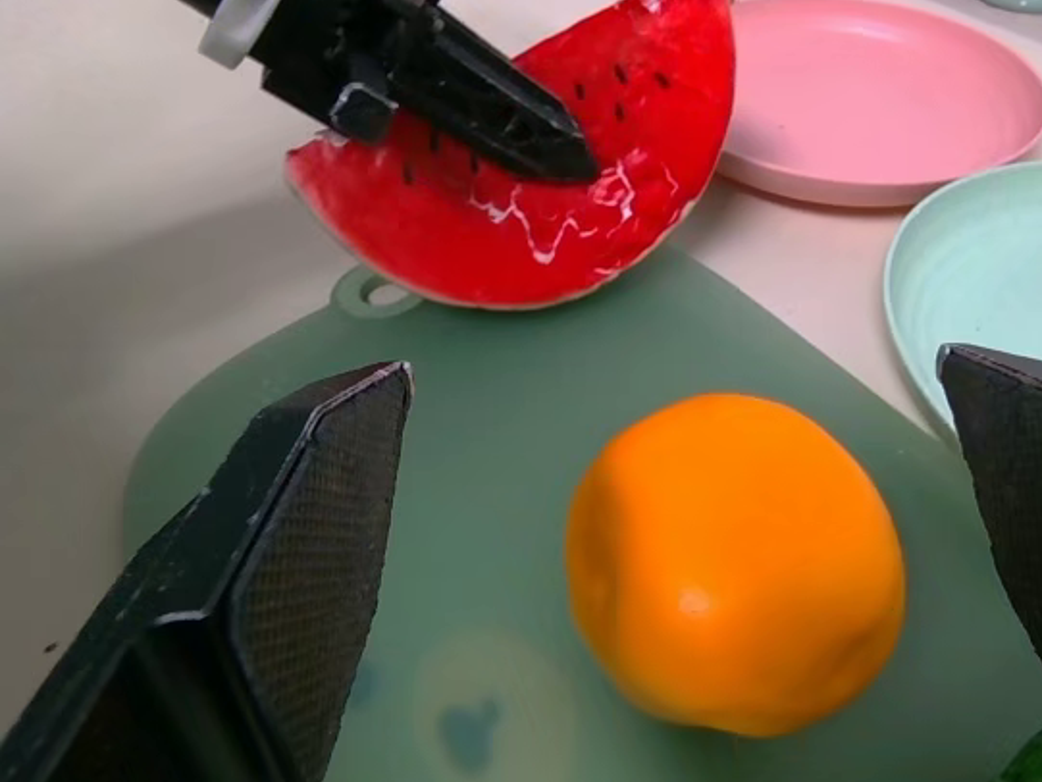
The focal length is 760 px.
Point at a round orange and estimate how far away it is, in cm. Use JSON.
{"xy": [734, 557], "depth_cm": 14.6}
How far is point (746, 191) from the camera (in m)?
0.332
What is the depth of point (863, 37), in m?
0.434
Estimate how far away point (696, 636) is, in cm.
14.1
